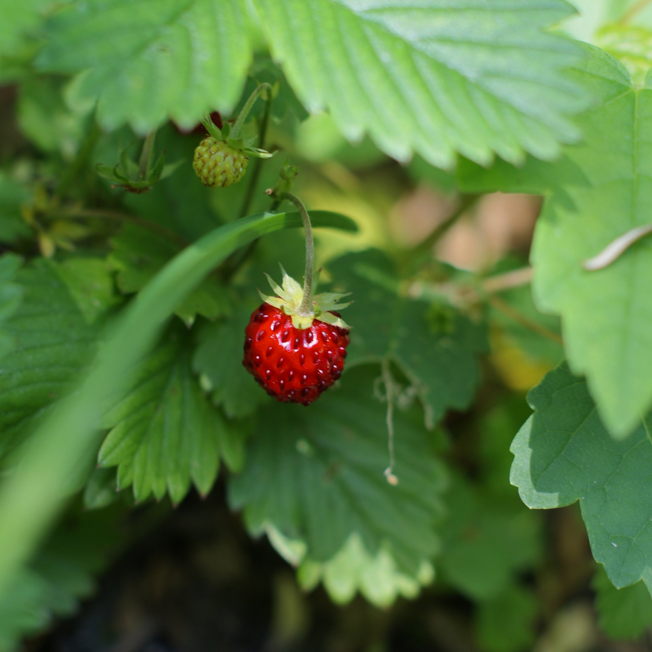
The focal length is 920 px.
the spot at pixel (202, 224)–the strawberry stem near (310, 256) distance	3.6 cm
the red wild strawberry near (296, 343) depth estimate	10.8 cm
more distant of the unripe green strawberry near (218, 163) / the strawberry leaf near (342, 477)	The strawberry leaf
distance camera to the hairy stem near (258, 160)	12.3 cm
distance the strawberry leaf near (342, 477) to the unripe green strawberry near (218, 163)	5.6 cm
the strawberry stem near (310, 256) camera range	10.6 cm
